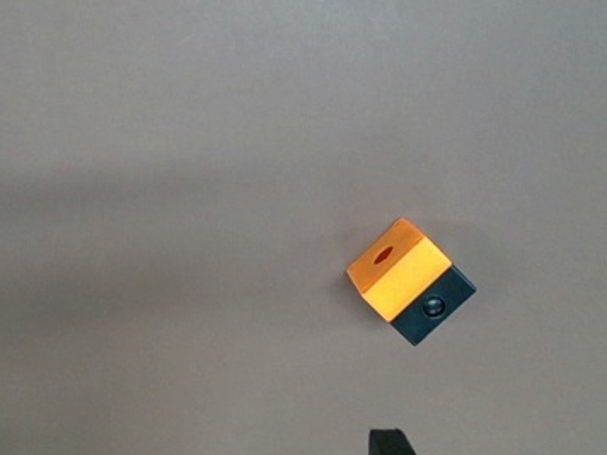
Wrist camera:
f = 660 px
1. Work out how far the spot at pixel (338,317) is from the camera's viewpoint.
Options: 1283 mm | 634 mm
634 mm
2. Which one is more in the foreground, the spot at pixel (43,23) or the spot at pixel (130,391)?
Options: the spot at pixel (130,391) | the spot at pixel (43,23)
the spot at pixel (43,23)
3. Let me know the depth of the spot at pixel (98,69).
Options: 552 mm | 387 mm
552 mm
4. What's the spatial distance between the spot at pixel (98,69) and the spot at pixel (130,391)?
Options: 306 mm | 64 mm | 140 mm | 29 mm
306 mm
5. What's the depth of the spot at pixel (427,440) in this frame?
Options: 677 mm | 329 mm | 1392 mm
677 mm
6. At what distance from the camera does the spot at pixel (560,142) appear?
Options: 413 mm | 618 mm
618 mm
7. I want to know how far the spot at pixel (338,317) is from the spot at pixel (43,23).
Options: 175 mm | 81 mm | 377 mm
377 mm
8. Work out how far the spot at pixel (560,142) is from the spot at pixel (427,440).
Options: 311 mm | 448 mm
311 mm
